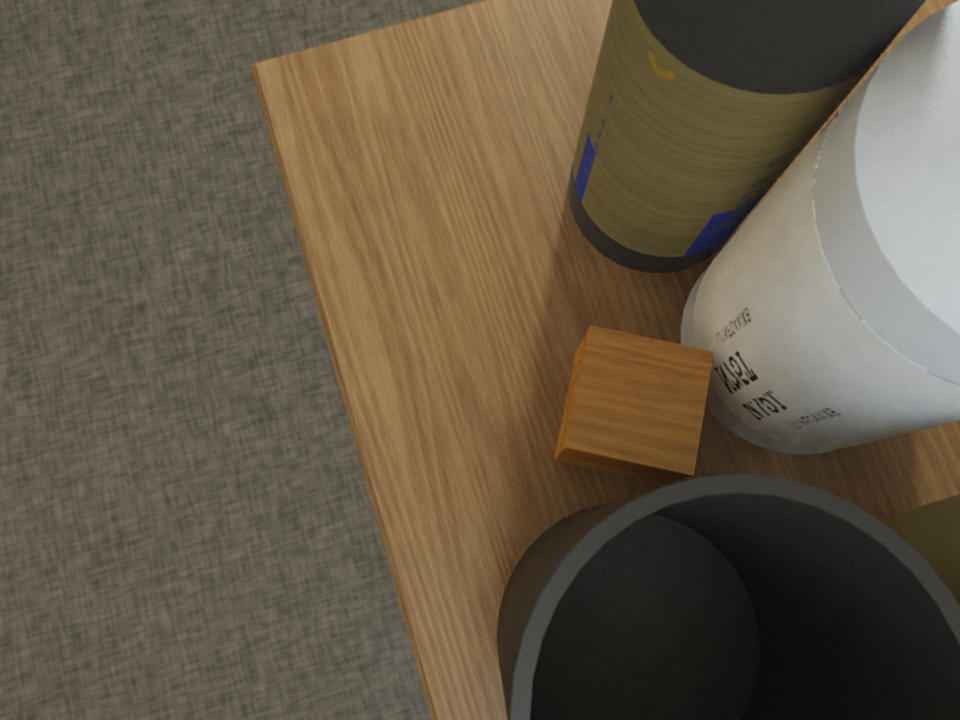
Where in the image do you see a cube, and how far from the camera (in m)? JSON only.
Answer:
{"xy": [635, 406], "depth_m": 0.206}

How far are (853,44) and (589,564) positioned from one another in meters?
0.147

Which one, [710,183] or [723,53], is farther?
[710,183]

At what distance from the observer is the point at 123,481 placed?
100.9 centimetres

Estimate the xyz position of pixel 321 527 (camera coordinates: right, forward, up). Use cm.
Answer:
(-19.7, 99.7, -20.8)

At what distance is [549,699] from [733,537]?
68 mm

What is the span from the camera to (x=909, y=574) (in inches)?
5.10

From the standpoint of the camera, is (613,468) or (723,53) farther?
(613,468)

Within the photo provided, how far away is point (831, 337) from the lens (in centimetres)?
15.5

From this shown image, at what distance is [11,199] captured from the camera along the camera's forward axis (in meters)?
1.091

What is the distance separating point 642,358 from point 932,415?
6.9 cm

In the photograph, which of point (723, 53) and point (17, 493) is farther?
point (17, 493)

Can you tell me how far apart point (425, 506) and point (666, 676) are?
0.081 m

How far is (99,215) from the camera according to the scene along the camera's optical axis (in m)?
1.086

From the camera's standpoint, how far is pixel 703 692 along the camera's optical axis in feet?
0.717

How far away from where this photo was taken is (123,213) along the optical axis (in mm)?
1086

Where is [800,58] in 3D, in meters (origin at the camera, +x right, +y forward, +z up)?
(0.055, 0.137, 0.051)

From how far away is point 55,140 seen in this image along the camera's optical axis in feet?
3.640
